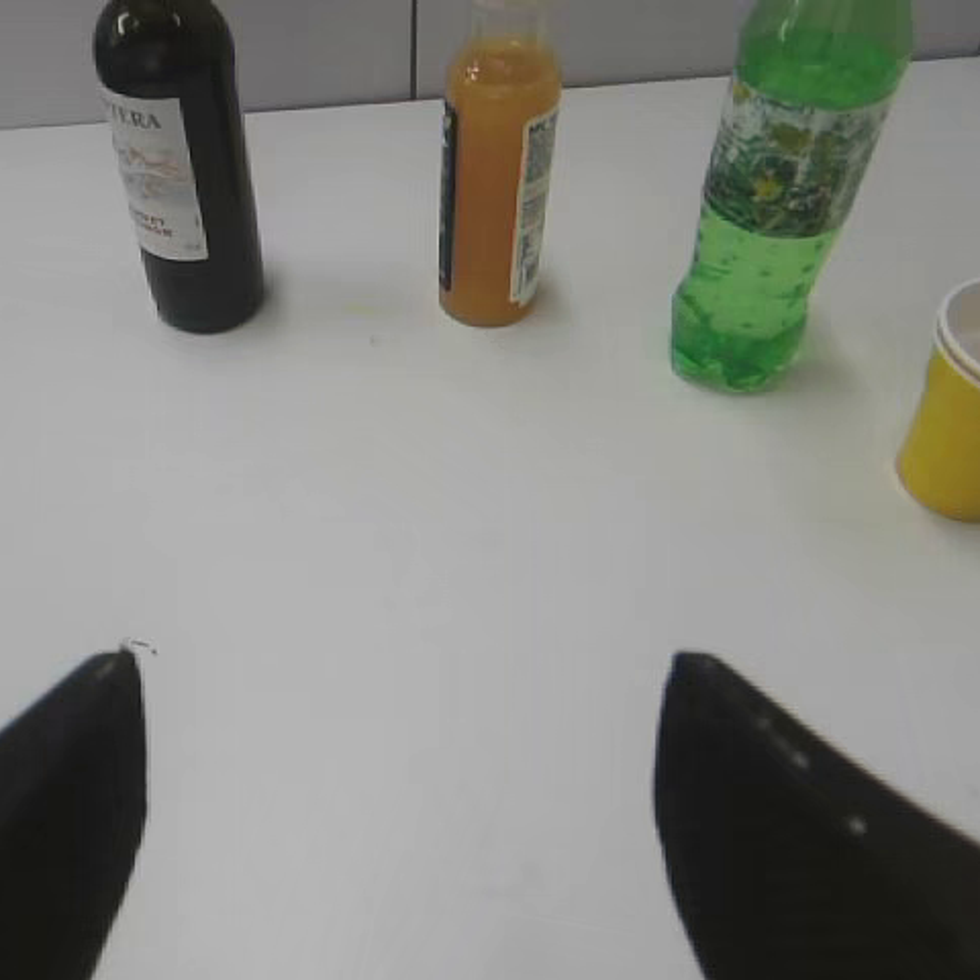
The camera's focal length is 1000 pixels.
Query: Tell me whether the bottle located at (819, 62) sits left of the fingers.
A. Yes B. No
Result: B. No
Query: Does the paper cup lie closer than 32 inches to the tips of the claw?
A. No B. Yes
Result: B. Yes
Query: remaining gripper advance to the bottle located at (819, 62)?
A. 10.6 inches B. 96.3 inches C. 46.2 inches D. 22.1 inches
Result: A. 10.6 inches
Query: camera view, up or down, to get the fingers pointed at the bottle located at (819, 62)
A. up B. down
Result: A. up
